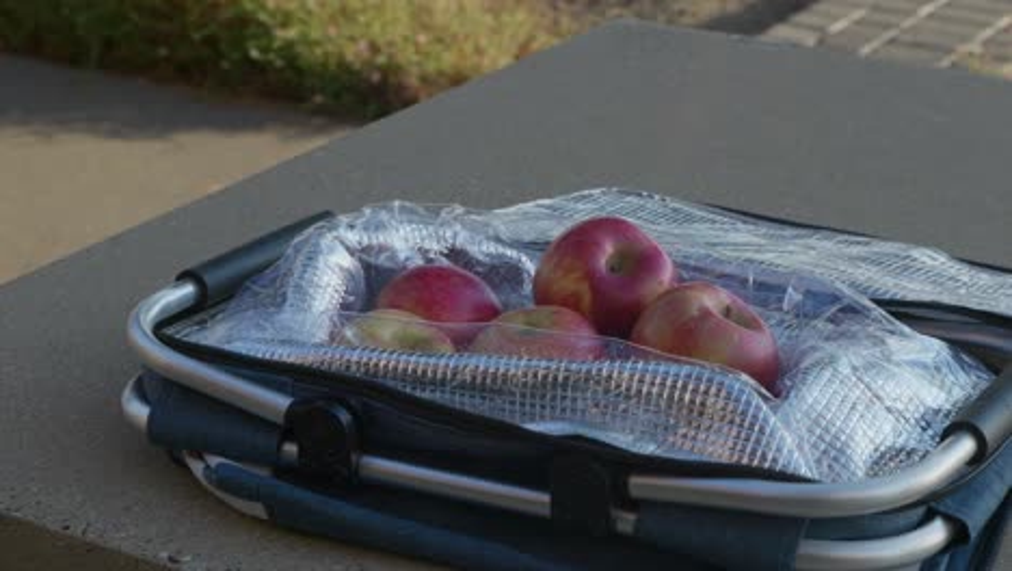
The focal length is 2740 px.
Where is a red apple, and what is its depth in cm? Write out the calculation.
Position in the image: (710, 332)
Opposite edges: (647, 308), (779, 360)
Size in pixels = sqrt((779 - 647)^2 + (360 - 308)^2) = 142 px
True size: about 7.0 cm
Distance = focal length * true size / size in pixels = 2740 * 7.0 / 142 = 135.1 cm
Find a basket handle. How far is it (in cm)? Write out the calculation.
Position in the image: (243, 260)
Opposite edges: (200, 288), (331, 213)
Size in pixels = sqrt((331 - 200)^2 + (288 - 213)^2) = 151 px
True size: about 8.4 cm
Distance = focal length * true size / size in pixels = 2740 * 8.4 / 151 = 152.4 cm
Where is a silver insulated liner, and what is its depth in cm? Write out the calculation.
Position in the image: (636, 390)
Opposite edges: (176, 325), (987, 370)
Size in pixels = sqrt((987 - 176)^2 + (370 - 325)^2) = 812 px
True size: about 41.5 cm
Distance = focal length * true size / size in pixels = 2740 * 41.5 / 812 = 140.0 cm
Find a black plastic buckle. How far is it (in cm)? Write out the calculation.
Position in the image: (325, 437)
Opposite edges: (301, 401), (351, 481)
Size in pixels = sqrt((351 - 301)^2 + (481 - 401)^2) = 94 px
True size: about 4.6 cm
Distance = focal length * true size / size in pixels = 2740 * 4.6 / 94 = 134.1 cm
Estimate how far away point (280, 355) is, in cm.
138.0
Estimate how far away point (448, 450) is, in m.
1.34
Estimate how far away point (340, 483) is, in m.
1.36
